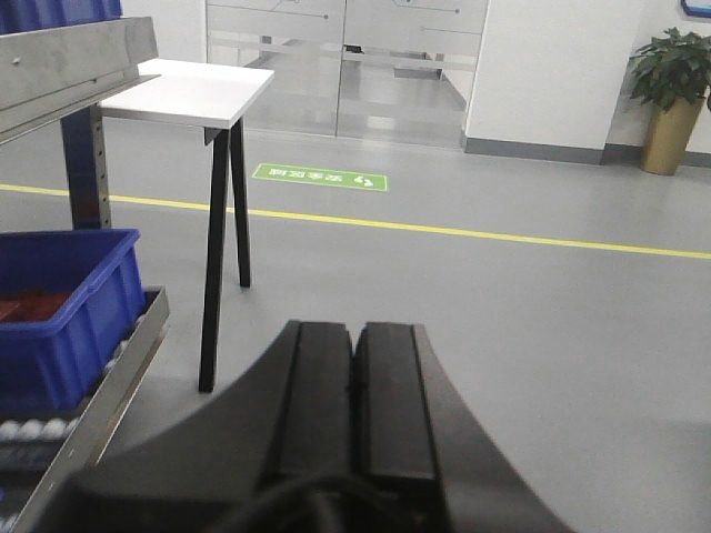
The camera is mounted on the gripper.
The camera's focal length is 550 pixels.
1. Say the depth of the surface at <533, 330>.
about 6.0 feet
2. Estimate the true distance between the surface at <589, 69> and the surface at <482, 390>.
about 9.3 feet
3. Camera-to-surface at <169, 393> range?
about 4.7 feet
4. How much more depth does the surface at <589, 69> have than the surface at <482, 390>?
about 6.7 feet
5. Could you work out the distance between the surface at <78, 248> and the surface at <500, 382>?
about 3.8 feet
6. I'd like the distance from the camera to the surface at <500, 382>.
about 5.2 feet
7. Which would the camera see as farther away: the surface at <518, 118> or the surface at <78, 248>?
the surface at <518, 118>
